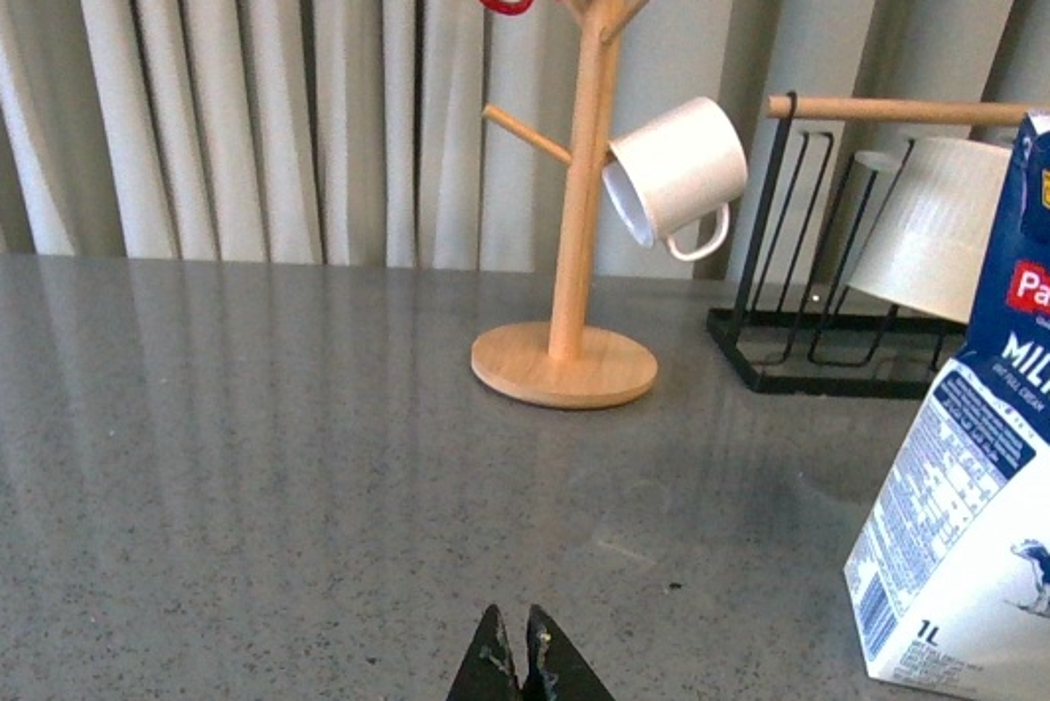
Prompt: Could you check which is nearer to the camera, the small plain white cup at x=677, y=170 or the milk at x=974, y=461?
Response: the milk

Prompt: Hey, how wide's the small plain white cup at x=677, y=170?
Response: 0.087 meters

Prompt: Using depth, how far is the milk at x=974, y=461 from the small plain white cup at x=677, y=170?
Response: 0.258 meters

